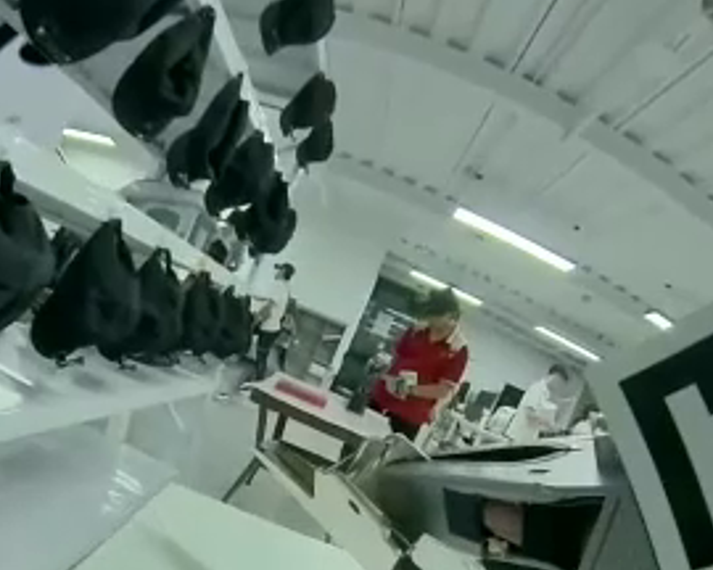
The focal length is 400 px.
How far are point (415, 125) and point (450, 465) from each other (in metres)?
3.67

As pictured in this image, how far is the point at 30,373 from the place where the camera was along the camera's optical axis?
661 mm

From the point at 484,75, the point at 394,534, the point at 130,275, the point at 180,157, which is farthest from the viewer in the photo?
the point at 484,75

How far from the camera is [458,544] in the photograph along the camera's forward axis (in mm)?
132

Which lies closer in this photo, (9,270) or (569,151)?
(9,270)

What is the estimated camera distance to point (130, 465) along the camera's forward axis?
1406mm

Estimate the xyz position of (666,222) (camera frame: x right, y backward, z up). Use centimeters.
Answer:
(246.4, -295.4, 63.6)

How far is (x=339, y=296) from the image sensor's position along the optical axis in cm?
486.0

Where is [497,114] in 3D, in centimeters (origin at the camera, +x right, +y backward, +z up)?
(100.0, -291.0, 125.1)

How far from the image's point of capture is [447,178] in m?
4.12

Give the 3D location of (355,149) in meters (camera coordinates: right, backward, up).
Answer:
(-0.003, -4.308, 1.419)

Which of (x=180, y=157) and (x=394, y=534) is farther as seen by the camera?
(x=180, y=157)

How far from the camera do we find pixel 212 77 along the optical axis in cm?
88.6

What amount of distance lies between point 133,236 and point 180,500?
602mm

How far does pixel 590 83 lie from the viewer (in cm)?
224.2

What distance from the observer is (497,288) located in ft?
16.65

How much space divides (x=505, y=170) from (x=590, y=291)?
1.97 m

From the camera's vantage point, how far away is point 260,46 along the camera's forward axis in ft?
4.72

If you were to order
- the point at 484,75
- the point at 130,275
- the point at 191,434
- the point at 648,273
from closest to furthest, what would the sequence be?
1. the point at 130,275
2. the point at 191,434
3. the point at 484,75
4. the point at 648,273

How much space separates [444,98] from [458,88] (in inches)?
7.75

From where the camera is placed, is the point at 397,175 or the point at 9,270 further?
the point at 397,175

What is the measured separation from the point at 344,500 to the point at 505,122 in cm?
326.3

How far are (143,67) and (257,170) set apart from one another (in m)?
0.51
